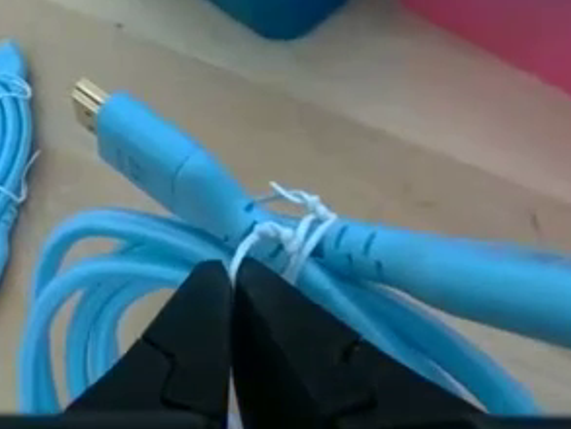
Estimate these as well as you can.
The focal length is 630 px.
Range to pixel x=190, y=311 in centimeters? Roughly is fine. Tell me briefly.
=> Roughly 8 cm.
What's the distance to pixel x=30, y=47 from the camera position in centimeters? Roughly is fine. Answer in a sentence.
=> The depth is 35 cm.
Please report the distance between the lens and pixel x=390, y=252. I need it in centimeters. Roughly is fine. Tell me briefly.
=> Close to 10 cm.
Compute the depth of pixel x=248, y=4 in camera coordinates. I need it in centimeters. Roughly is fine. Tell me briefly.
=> Depth: 28 cm.
